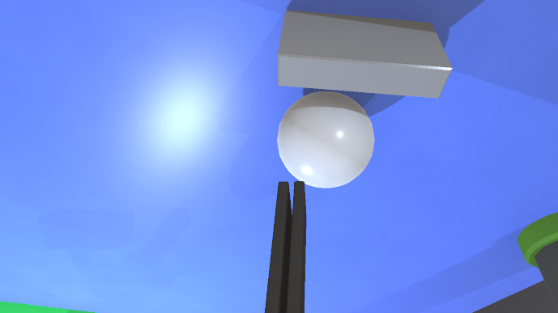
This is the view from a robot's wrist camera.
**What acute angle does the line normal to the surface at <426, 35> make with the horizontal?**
Approximately 0 deg.

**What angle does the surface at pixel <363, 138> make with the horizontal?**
Approximately 62 deg.

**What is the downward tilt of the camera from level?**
Approximately 41 deg.

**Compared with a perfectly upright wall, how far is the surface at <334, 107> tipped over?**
Approximately 7 deg.

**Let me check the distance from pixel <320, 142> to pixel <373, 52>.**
Approximately 0.05 m.

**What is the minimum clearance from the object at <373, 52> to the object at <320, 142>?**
Approximately 0.02 m.

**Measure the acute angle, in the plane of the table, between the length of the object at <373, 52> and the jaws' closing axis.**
Approximately 6 deg.

